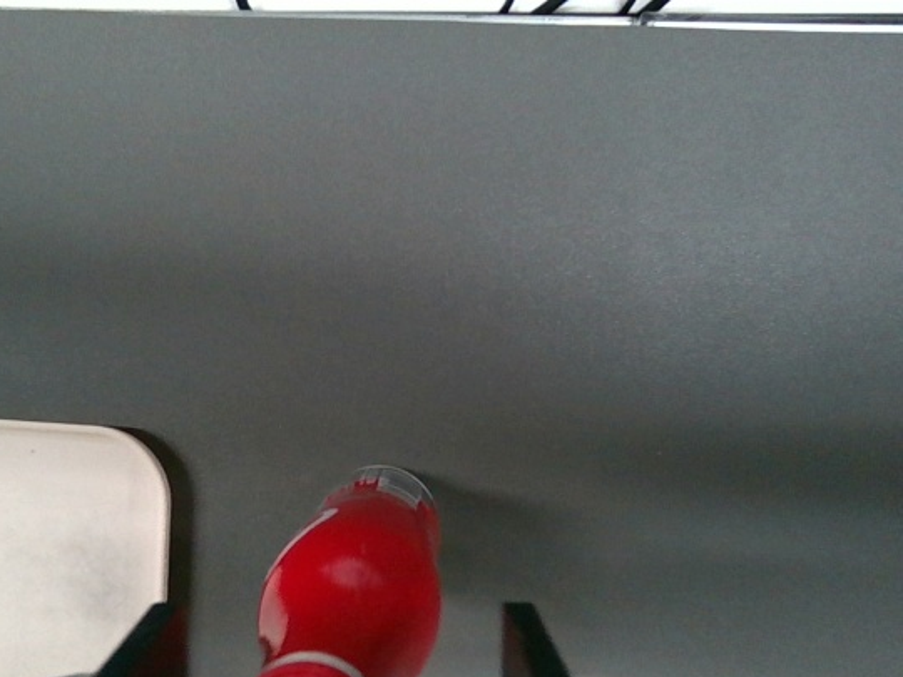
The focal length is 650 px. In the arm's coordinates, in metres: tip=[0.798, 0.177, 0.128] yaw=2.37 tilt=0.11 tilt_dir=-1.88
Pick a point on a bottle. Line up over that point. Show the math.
Bottle: at (343, 636)
Spot straight below the gripper: (335, 623)
Error right in the image ~ 0.003 m
Error up in the image ~ 0.001 m
Image right, in the arm's axes = (cos(yaw), sin(yaw)) = (cos(2.37), sin(2.37)) = (-0.717, 0.697)
Image up, in the arm's axes = (-sin(yaw), cos(yaw)) = (-0.697, -0.717)
Move = error right * image right + error up * image up = 0.003 * (-0.717, 0.697) + 0.001 * (-0.697, -0.717) = (-0.003, 0.001) m
Target = tip + move = (0.798, 0.177) + (-0.003, 0.001) = (0.795, 0.178) m
Length of the move = sqrt((-0.003)**2 + 0.001**2) = 0.003 m
Lined up before moving (within 0.02 m)? 0.003 < 0.02, so yes
